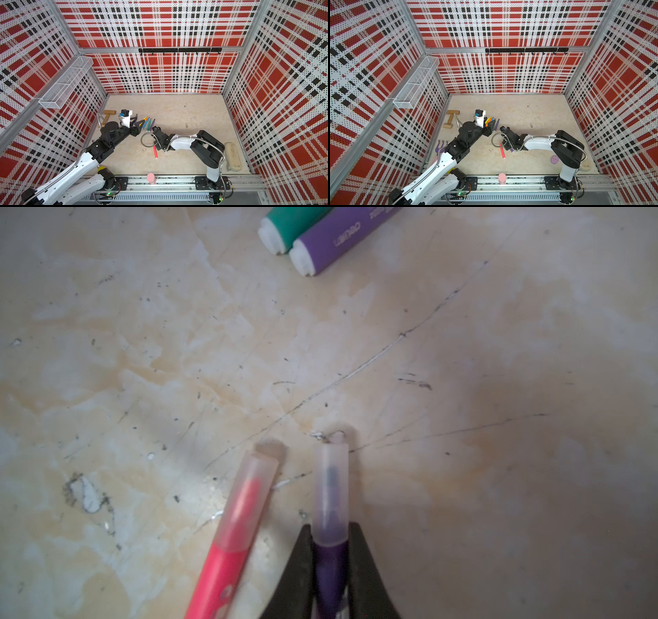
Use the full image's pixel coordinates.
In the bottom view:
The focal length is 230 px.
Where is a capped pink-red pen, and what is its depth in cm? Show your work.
Position in the image: (227, 545)
Edge pixels: (215, 532), (251, 546)
Size in pixels = √((251 − 215)² + (546 − 532)²) = 39 px
Physical size ≈ 1.6 cm
Depth = focal length × physical size ÷ size in pixels = 230 × 1.6 ÷ 39 = 9.4 cm
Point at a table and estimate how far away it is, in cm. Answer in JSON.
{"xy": [498, 385], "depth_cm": 10.9}
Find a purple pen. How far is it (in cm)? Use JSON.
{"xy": [329, 571], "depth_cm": 8.1}
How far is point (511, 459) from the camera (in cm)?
10.6
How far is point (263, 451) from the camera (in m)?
0.108
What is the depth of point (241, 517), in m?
0.095
